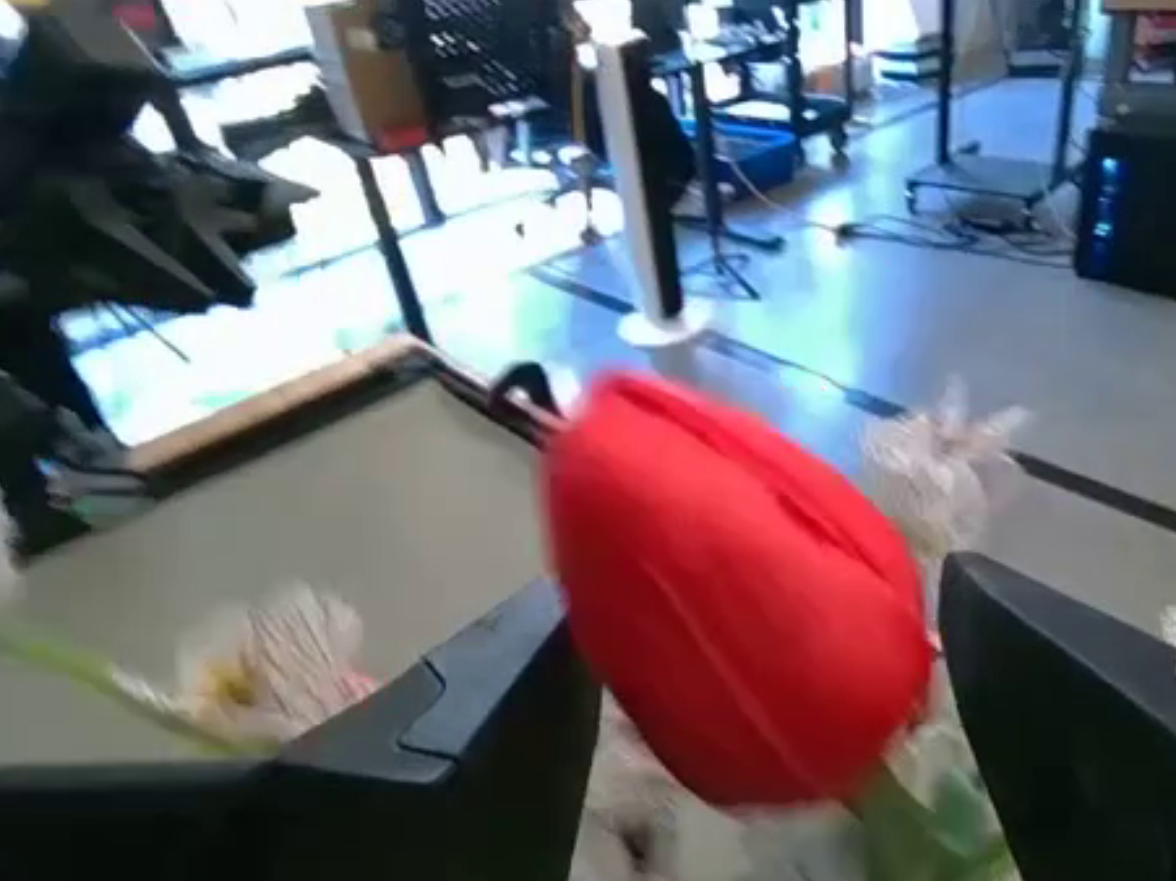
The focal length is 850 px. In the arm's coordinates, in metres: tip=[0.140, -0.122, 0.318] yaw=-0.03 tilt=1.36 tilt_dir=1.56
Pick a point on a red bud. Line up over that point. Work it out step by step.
Red bud: at (736, 624)
Where the gripper would land: (793, 586)
Offset right in the image ≈ -0.006 m
Offset up in the image ≈ -0.019 m
Image right, in the arm's axes = (cos(yaw), sin(yaw)) = (cos(-0.03), sin(-0.03)) = (1.000, -0.030)
Image up, in the arm's axes = (-sin(yaw), cos(yaw)) = (0.030, 1.000)
Move = offset right * image right + offset up * image up = -0.006 * (1.000, -0.030) + (-0.019) * (0.030, 1.000) = (-0.007, -0.019) m
Goal = tip + move = (0.140, -0.122) + (-0.007, -0.019) = (0.133, -0.141) m
Distance to move = sqrt((-0.007)^2 + (-0.019)^2) = 0.02025 m
Lined up to begin with (within 0.02 m)? 0.02025 >= 0.02, so no
